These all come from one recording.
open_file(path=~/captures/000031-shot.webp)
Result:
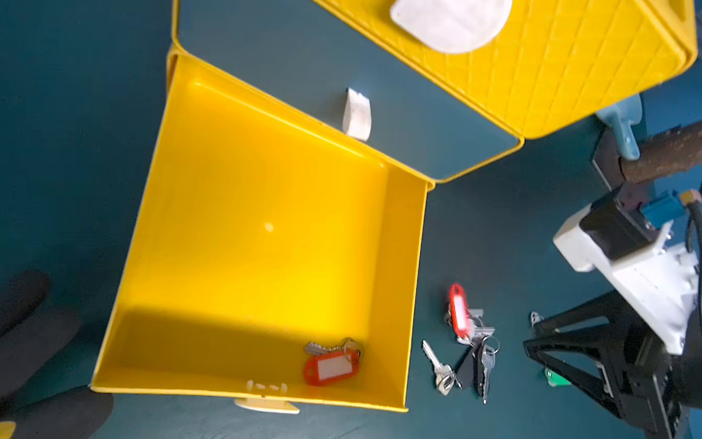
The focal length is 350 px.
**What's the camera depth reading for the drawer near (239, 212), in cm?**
26.1

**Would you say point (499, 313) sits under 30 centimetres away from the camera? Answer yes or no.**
no

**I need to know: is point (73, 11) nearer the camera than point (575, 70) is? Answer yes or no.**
no

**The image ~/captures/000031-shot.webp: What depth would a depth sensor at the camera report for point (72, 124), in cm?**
22.6

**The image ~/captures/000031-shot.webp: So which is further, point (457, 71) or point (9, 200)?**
point (9, 200)

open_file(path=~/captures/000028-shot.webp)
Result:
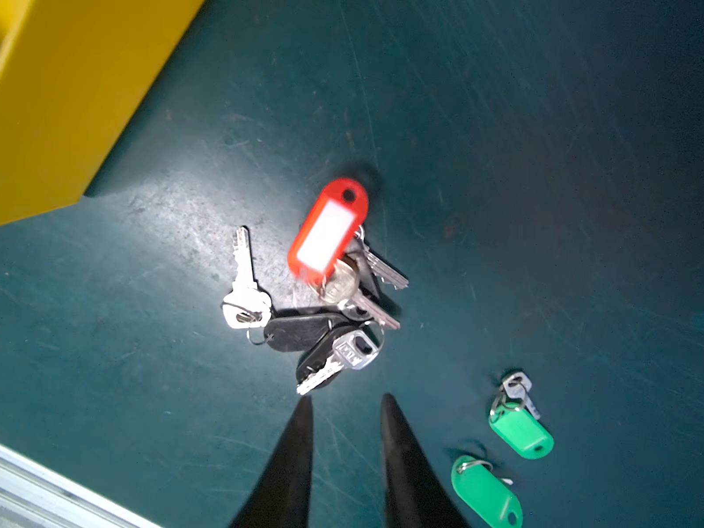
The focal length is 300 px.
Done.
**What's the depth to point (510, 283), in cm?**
15.9

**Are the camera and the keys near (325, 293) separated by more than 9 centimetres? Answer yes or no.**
yes

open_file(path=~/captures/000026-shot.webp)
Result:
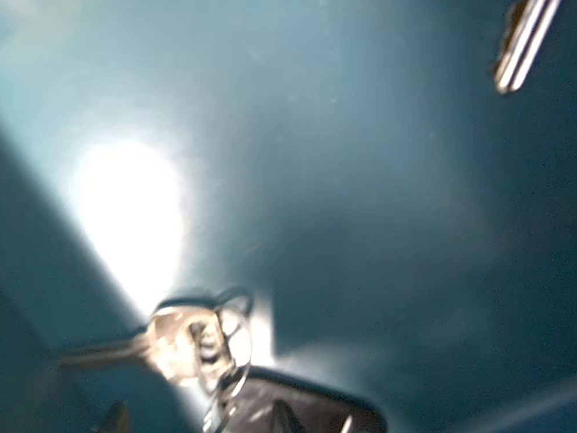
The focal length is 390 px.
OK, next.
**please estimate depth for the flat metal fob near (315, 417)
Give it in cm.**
11.9

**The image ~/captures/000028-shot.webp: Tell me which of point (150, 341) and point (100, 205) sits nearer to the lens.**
point (100, 205)

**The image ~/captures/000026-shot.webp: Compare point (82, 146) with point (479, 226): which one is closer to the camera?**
point (82, 146)

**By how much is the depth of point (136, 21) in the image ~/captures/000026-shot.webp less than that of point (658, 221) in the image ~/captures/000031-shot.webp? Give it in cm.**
11.3

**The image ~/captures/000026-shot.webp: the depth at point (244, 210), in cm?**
10.4

